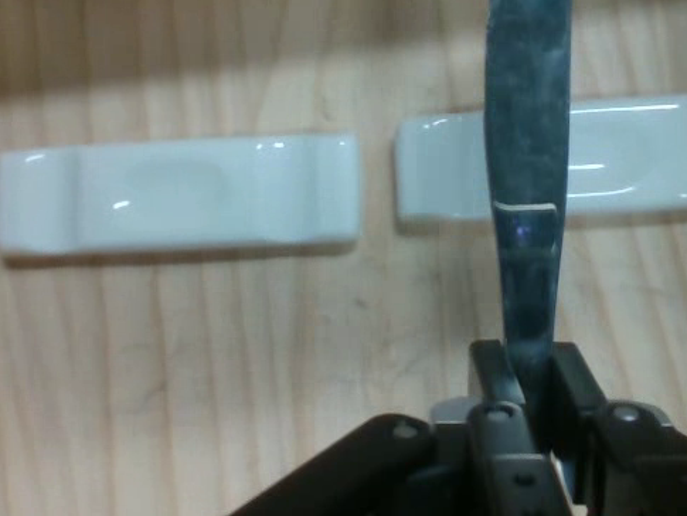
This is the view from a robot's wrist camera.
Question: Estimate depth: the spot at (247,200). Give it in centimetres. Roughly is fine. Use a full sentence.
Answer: The camera sees the spot at (247,200) at a depth of 26 cm.

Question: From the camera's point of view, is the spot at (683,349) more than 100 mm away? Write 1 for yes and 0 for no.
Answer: 1

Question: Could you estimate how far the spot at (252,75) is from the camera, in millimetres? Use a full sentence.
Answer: From the lens, the spot at (252,75) is about 270 mm away.

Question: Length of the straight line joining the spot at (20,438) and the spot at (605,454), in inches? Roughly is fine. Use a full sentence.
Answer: A string stretched from the spot at (20,438) to the spot at (605,454) would measure 8 in.

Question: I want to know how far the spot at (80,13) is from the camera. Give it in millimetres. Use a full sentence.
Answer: In this image, the depth of the spot at (80,13) is roughly 279 mm.

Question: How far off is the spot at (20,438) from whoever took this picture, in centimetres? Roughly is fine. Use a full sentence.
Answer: The z-distance from the camera to the spot at (20,438) is 27 cm.

